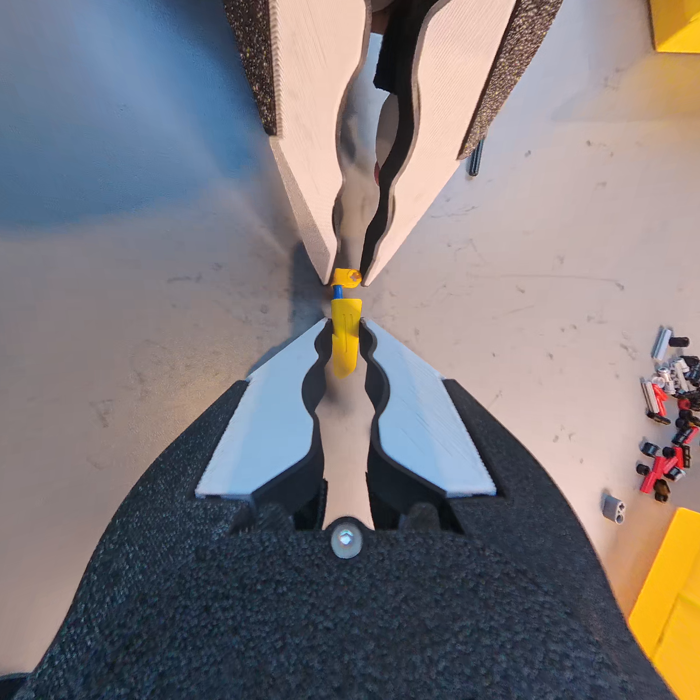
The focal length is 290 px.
1. how far is point [22, 350] from point [51, 598] in real life
Tell me briefly.
Around 10.8cm, point to point.
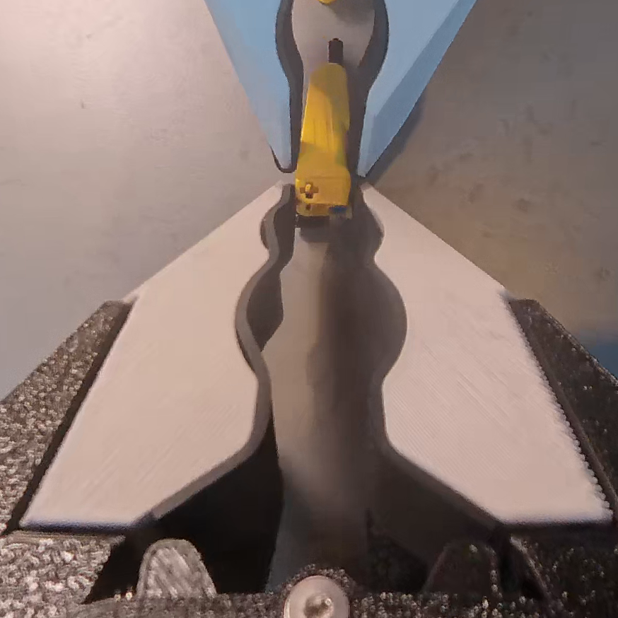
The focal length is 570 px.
2. how far is point [120, 566] from point [423, 331] in real life
Tell me briefly.
Around 5.2cm, point to point.
